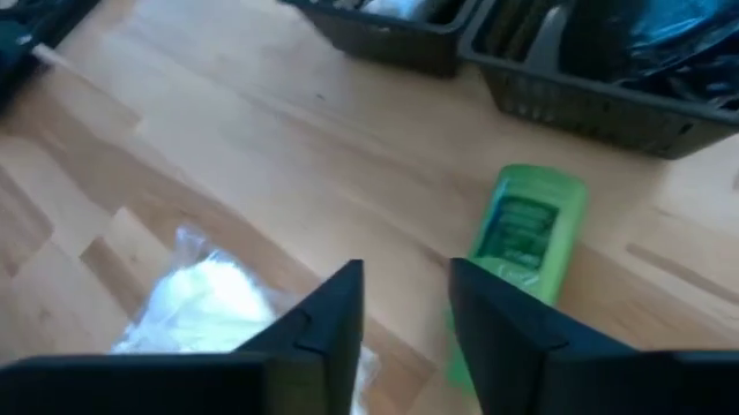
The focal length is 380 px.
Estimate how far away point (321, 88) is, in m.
0.244
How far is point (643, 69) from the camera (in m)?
0.152
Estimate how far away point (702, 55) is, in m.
0.135
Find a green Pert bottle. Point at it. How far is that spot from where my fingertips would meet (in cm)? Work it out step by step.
Where the fingertips would meet: at (413, 271), depth: about 10.9 cm
Green Pert bottle: at (522, 248), depth: about 15.0 cm
Forward = object depth - fingertip depth = 15.0 - 10.9 = 4.1 cm
Right of the fingertips: about 4.8 cm
Down from the fingertips: about -0.2 cm
Distance = sqrt(forward^2 + right^2 + down^2) = sqrt(4.1^2 + 4.8^2 + (-0.2)^2) = 6.3 cm
